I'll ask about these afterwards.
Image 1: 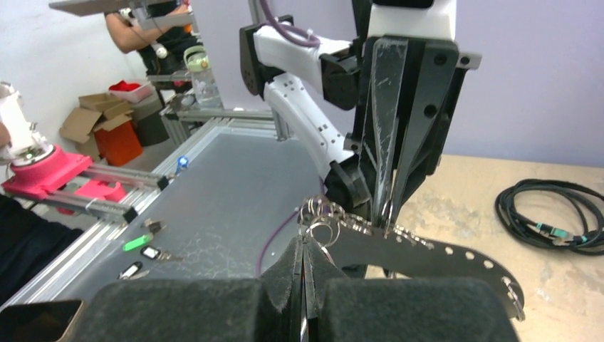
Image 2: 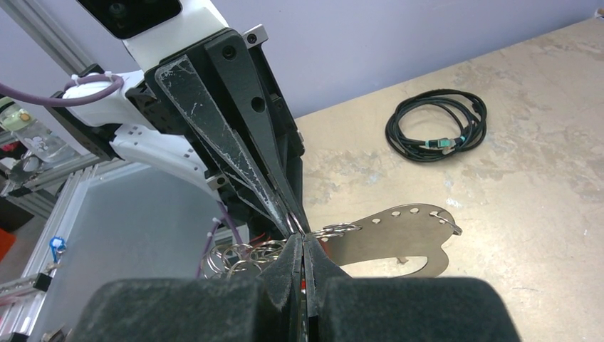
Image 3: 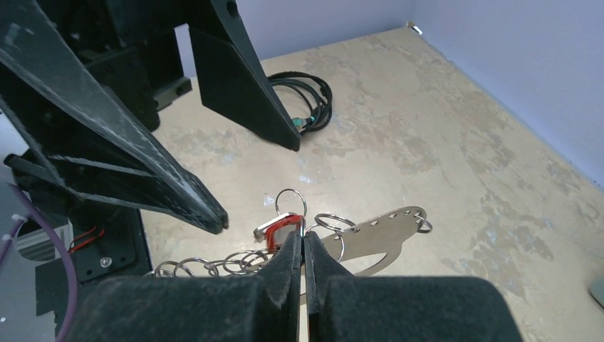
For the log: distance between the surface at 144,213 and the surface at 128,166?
I get 36.9 centimetres.
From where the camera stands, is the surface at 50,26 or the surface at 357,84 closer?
I'd say the surface at 50,26.
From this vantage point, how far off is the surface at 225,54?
16.2 centimetres.
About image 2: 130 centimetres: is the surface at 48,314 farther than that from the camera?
Nope.
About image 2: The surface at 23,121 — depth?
87.9 centimetres.
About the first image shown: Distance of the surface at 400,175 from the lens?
About 19.5 centimetres from the camera.
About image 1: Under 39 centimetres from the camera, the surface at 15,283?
Nope.
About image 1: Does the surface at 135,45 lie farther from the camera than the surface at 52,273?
Yep.
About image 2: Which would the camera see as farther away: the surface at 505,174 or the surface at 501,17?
The surface at 501,17 is further.
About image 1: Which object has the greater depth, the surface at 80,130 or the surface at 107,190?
I'd go with the surface at 80,130.
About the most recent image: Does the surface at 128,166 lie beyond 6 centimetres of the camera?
Yep.
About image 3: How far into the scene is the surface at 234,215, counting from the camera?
Somewhere near 45.9 centimetres.
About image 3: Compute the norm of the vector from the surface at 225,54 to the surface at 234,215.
Looks like 32.8 centimetres.
